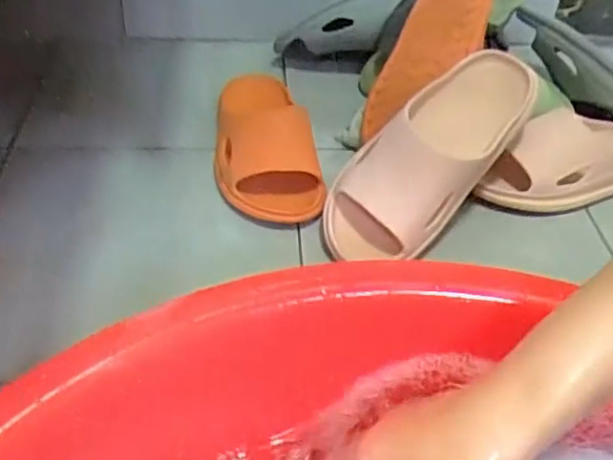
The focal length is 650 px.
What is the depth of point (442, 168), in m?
0.576
